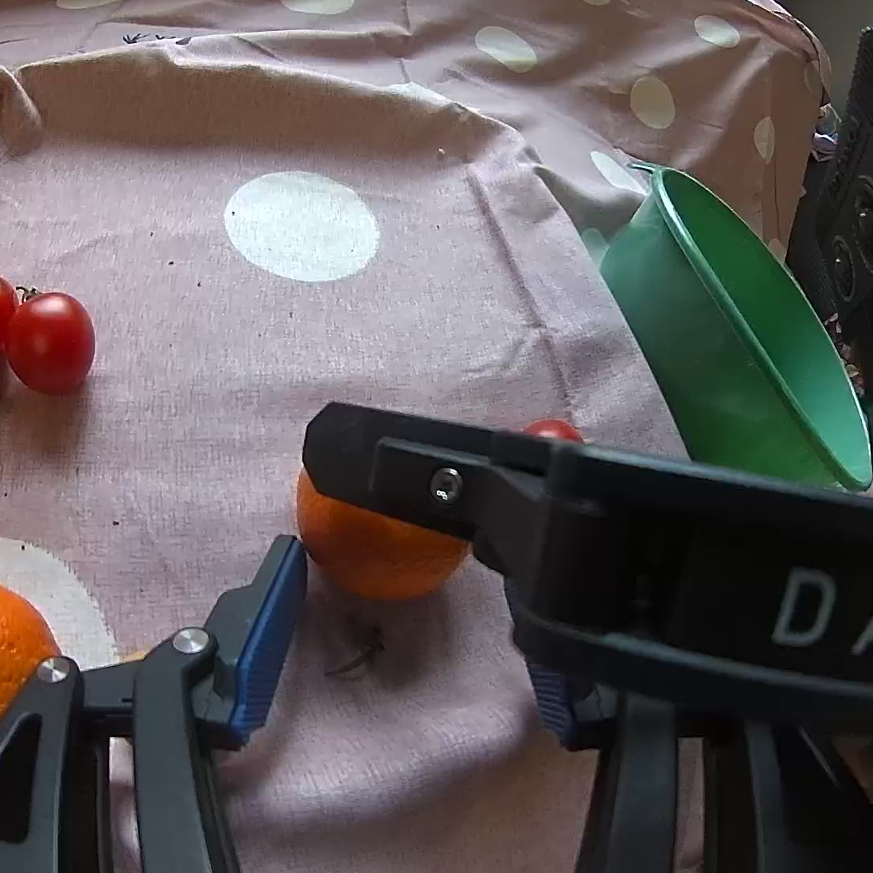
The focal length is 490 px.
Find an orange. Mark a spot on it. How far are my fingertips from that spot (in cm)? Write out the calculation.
Where the fingertips would meet: pixel (412, 552), depth ≈ 13.1 cm
Orange: pixel (373, 556), depth ≈ 10.1 cm
Forward = object depth - fingertip depth = 10.1 - 13.1 = -3.0 cm
Right of the fingertips ≈ -0.8 cm
Down from the fingertips ≈ -0.7 cm
Straight-line distance = sqrt(forward^2 + right^2 + down^2) = sqrt((-3.0)^2 + (-0.8)^2 + (-0.7)^2) = 3.2 cm
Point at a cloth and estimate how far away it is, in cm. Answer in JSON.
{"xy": [360, 168], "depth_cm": 21.7}
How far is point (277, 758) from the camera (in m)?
0.09
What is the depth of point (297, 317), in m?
0.17
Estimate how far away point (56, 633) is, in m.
0.09
